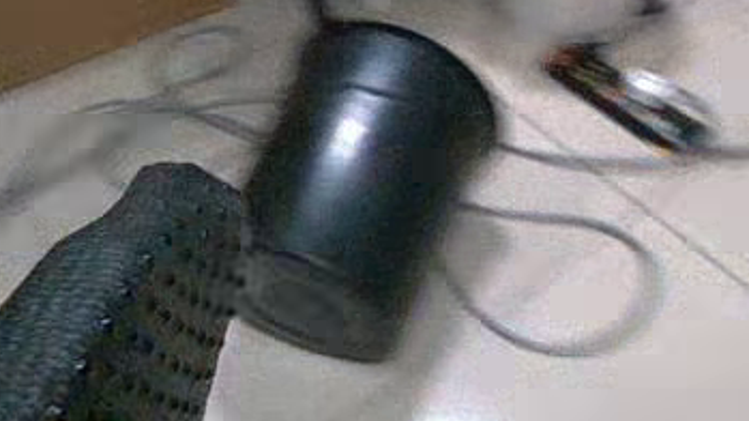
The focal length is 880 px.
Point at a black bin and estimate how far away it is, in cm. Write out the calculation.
Position in the image: (383, 136)
Endpoints: (295, 341), (424, 37)
Apparent span = √((424 − 295)² + (341 − 37)²) = 330 px
True span ≈ 31.2 cm
Depth = focal length × true span ÷ apparent span = 880 × 31.2 ÷ 330 = 83.2 cm
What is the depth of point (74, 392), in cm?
6.2
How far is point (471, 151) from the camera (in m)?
0.840
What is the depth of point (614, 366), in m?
0.845
